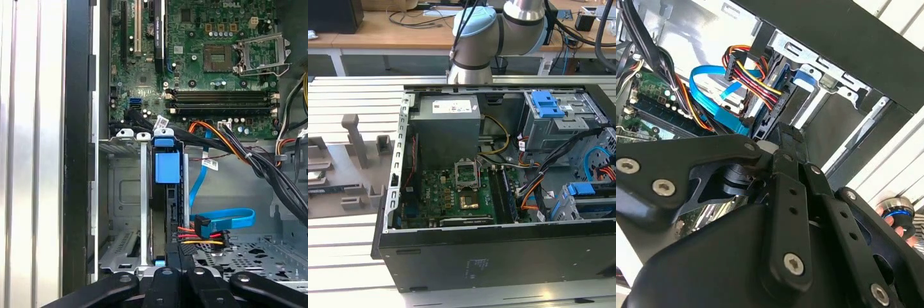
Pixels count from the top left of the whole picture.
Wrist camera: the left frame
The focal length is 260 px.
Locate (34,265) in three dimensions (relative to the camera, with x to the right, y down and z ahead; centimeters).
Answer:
(-17.8, 16.6, 37.8)

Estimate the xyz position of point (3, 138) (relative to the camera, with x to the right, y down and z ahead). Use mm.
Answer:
(-230, -24, 394)

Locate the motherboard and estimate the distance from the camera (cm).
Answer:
[215, 58], 37.5 cm

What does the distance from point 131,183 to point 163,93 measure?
0.14 m

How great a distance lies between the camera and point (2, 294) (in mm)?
375

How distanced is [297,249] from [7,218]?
41.2cm

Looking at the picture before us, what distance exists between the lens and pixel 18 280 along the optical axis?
0.38m

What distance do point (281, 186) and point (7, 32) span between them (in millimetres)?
455

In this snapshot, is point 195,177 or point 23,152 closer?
point 195,177

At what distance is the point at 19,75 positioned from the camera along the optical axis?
0.40m

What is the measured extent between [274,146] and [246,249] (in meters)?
0.15

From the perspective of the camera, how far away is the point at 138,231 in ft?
1.20

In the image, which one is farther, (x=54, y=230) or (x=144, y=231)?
(x=54, y=230)

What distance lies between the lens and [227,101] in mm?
362

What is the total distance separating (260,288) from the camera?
10.2 centimetres

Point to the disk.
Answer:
(166, 192)

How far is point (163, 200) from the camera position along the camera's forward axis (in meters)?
0.23

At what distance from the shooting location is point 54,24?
0.41m

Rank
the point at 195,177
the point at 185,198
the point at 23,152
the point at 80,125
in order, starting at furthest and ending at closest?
the point at 23,152 → the point at 195,177 → the point at 185,198 → the point at 80,125
